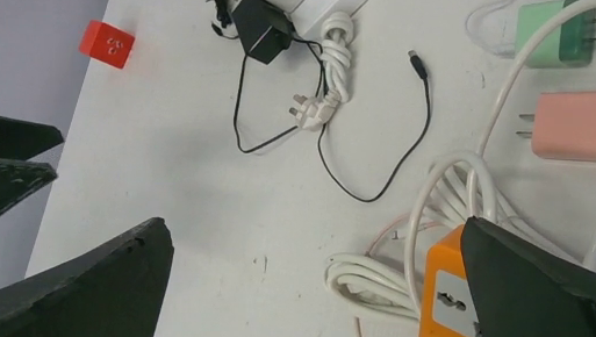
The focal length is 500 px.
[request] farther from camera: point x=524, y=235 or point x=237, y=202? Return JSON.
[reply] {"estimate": "point x=237, y=202"}
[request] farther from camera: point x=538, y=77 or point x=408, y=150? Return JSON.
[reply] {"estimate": "point x=408, y=150"}
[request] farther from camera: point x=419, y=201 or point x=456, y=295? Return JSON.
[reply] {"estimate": "point x=419, y=201"}
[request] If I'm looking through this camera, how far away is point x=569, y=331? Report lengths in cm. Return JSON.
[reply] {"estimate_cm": 8.4}
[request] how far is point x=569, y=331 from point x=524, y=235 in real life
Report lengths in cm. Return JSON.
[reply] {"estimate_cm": 25.7}
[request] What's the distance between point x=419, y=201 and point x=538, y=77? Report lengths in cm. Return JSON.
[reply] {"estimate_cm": 13.0}
